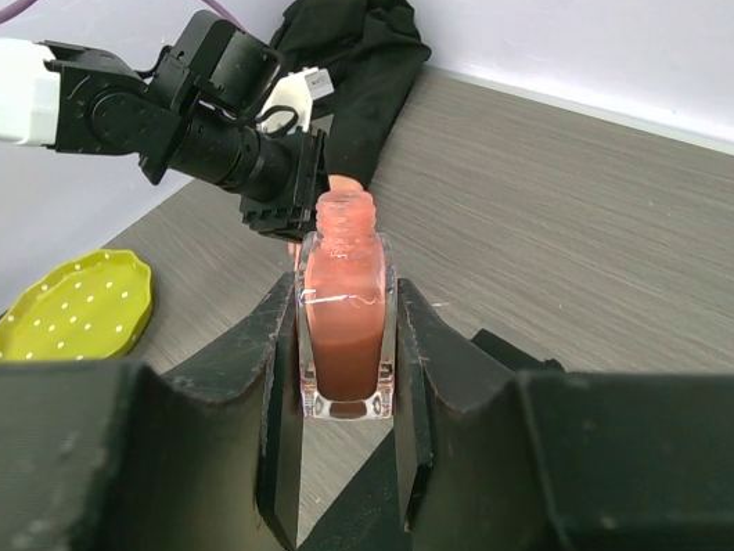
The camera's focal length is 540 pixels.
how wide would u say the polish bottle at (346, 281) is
2.0 centimetres.
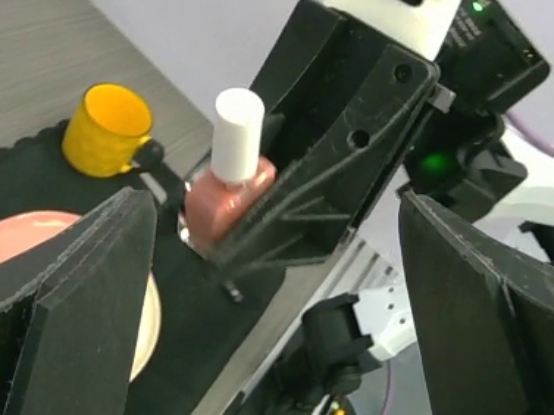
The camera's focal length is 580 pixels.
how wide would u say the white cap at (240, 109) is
1.5 centimetres.
